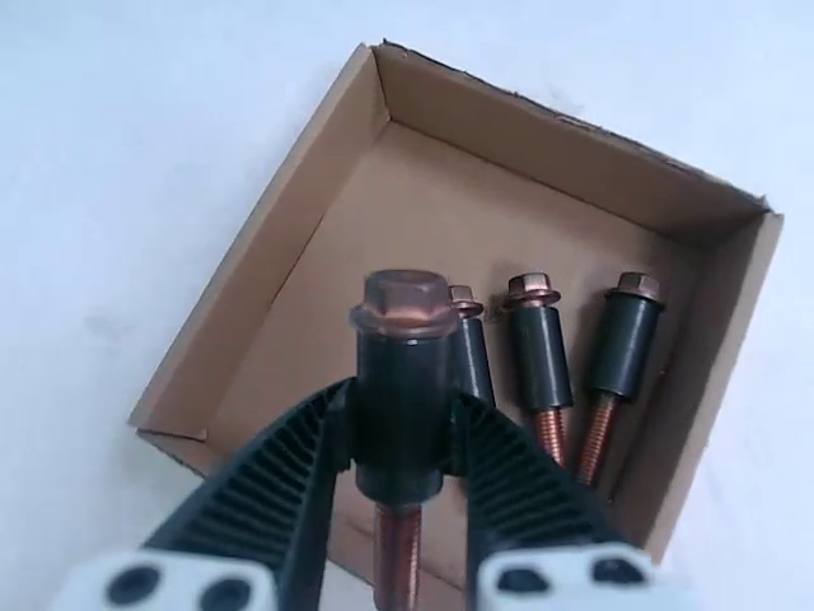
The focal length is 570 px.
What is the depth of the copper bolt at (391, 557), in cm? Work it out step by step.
Physical size ~ 1.0 cm
Endpoints: (374, 557), (419, 557)
Size in the image = 419 - 374 = 45 px
Depth = focal length * physical size / size in the image = 570 * 1.0 / 45 = 12.7 cm
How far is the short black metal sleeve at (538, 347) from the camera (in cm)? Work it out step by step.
Physical size ~ 3.8 cm
Endpoints: (532, 306), (549, 408)
Size in the image = sqrt((549 - 532)**2 + (408 - 306)**2) = 103 px
Depth = focal length * physical size / size in the image = 570 * 3.8 / 103 = 21.0 cm
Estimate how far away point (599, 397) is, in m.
0.215
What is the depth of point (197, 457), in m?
0.206
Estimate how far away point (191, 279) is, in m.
0.241
